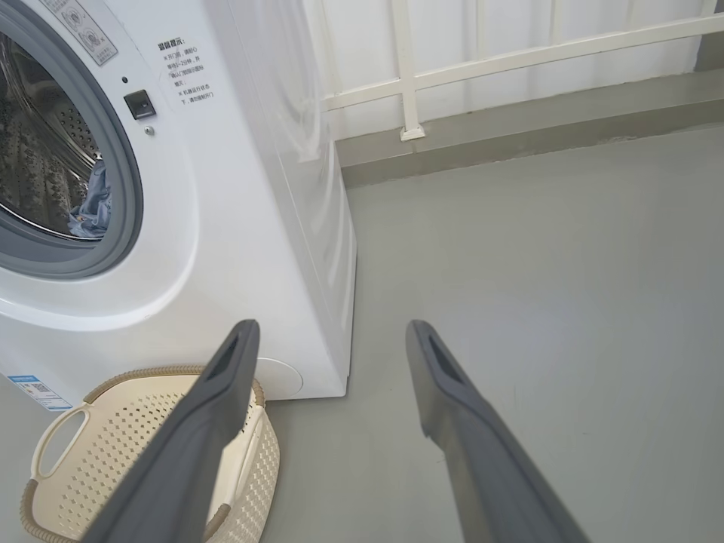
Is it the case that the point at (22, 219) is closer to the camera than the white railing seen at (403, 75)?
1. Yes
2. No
1.
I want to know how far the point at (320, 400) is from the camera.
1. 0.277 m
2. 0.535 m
2.
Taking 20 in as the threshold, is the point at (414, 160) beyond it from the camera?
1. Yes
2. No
1.
